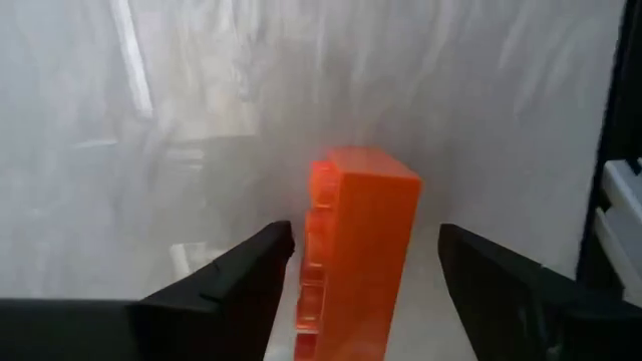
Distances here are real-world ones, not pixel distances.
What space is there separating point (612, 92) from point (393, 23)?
0.08 meters

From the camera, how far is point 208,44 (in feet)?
0.32

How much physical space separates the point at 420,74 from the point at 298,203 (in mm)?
60

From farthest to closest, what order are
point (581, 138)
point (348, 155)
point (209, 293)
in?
point (581, 138)
point (348, 155)
point (209, 293)

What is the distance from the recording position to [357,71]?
104 mm

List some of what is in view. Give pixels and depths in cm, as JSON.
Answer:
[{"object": "orange block", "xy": [361, 261], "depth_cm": 8.3}]

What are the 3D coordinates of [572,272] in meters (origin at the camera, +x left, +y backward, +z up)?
(-0.108, -0.140, -0.039)

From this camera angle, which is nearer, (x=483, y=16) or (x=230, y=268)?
(x=230, y=268)

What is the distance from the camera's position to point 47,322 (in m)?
0.04

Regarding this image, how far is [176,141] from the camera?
0.340 ft

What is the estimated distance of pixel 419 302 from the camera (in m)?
0.14

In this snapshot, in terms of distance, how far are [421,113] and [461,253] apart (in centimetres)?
4.8

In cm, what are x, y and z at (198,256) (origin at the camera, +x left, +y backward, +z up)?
(4.6, -11.7, -2.6)

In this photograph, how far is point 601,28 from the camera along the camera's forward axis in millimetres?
108

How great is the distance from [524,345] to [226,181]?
9.2cm

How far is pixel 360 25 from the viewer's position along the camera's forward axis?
0.10m

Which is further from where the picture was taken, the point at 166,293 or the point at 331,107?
the point at 331,107

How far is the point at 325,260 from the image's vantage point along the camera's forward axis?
0.09 metres
